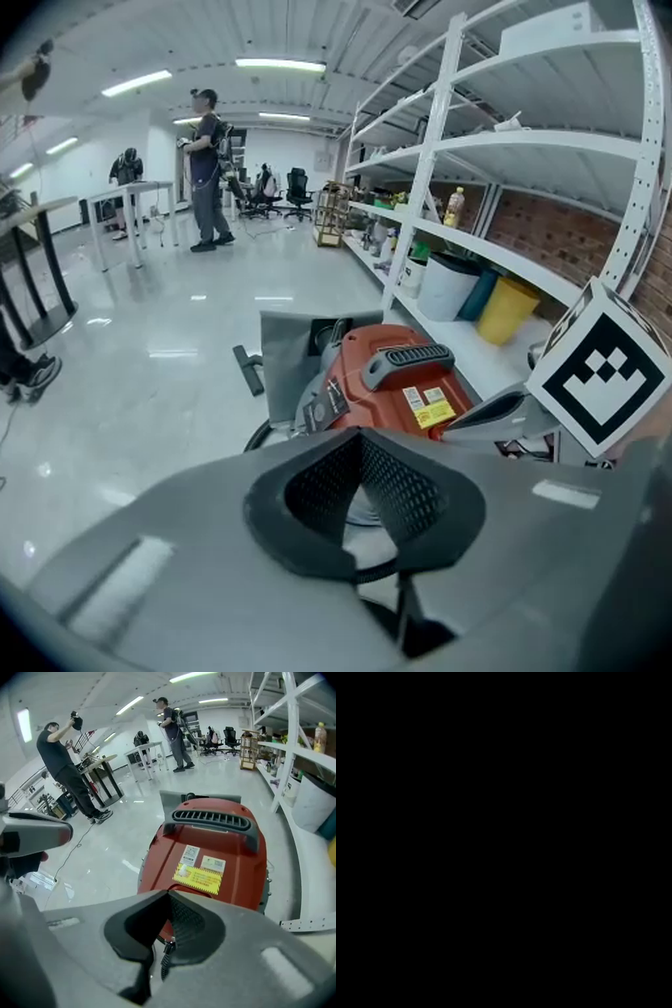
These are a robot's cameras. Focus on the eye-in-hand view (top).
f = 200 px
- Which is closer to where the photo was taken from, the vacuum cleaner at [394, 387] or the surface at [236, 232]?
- The vacuum cleaner at [394, 387].
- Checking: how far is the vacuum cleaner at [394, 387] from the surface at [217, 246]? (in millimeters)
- 2549 millimeters.
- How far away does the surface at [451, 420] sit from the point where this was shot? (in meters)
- 0.213 meters.
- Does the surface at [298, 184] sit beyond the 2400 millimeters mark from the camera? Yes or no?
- Yes.
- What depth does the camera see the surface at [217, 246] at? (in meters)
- 2.025 meters.
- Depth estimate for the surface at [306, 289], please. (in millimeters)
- 1354 millimeters.
